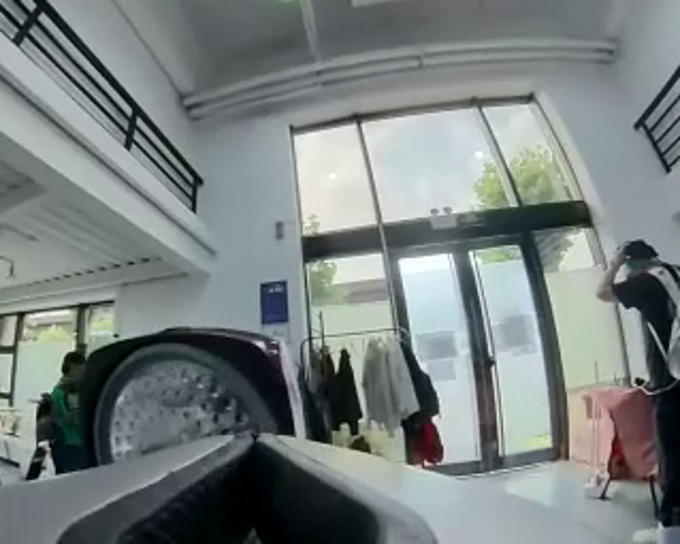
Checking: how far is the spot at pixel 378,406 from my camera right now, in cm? Roughly 271.5 cm.
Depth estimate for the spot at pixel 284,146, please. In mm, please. 3921 mm.
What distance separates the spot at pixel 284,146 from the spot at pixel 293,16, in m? About 1.857 m apart.
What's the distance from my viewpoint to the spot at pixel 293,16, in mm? Approximately 3678 mm.
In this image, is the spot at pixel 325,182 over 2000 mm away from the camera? yes
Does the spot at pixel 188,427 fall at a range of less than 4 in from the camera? no
